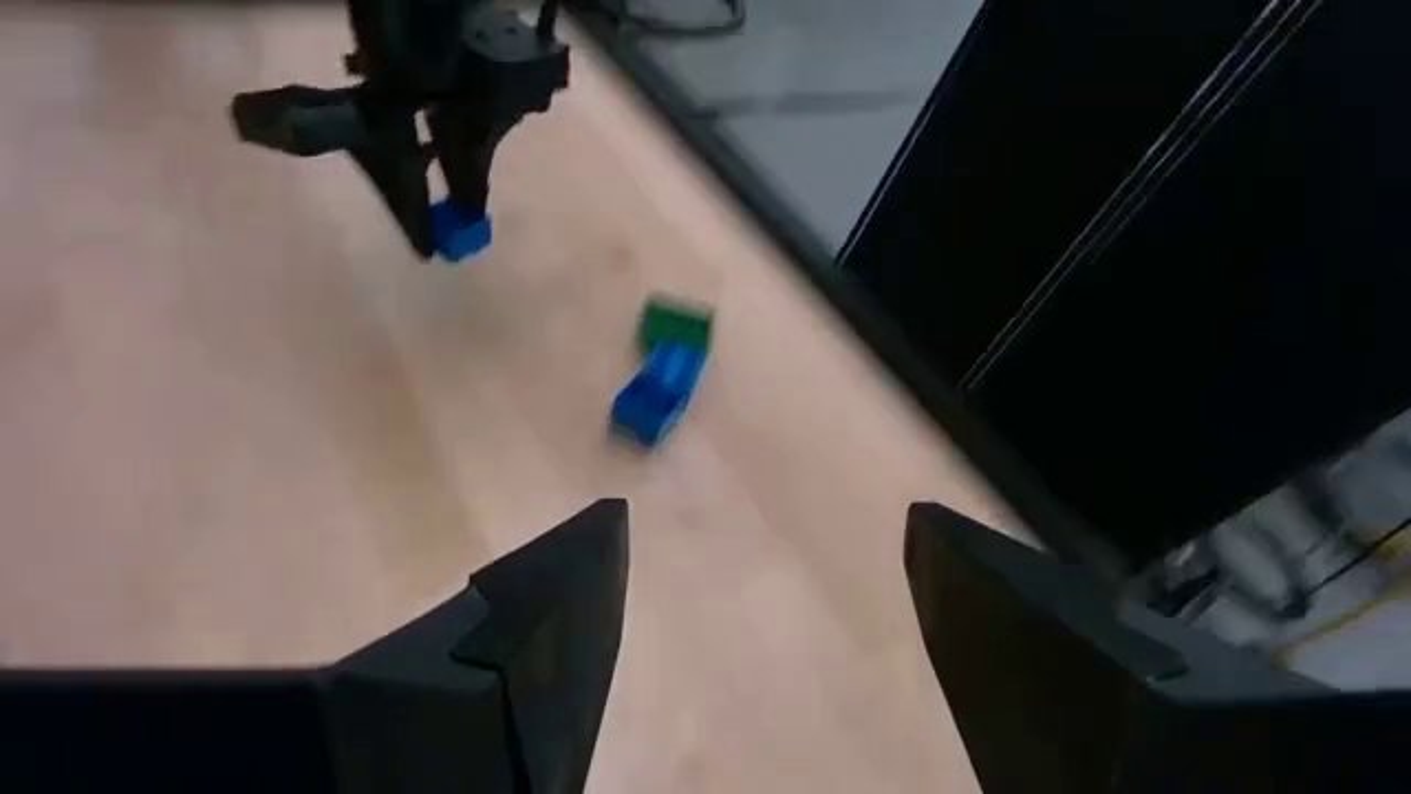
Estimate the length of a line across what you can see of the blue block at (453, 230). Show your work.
Real size: about 3.2 cm
Edges: (433, 230), (490, 230)
Size in pixels = 490 - 433 = 57 px
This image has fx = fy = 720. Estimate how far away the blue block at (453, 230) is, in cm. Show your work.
Depth = focal length * real size / size in pixels = 720 * 3.2 / 57 = 40.4 cm
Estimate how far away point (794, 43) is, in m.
3.10
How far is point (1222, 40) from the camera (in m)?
1.06
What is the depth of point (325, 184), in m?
0.48
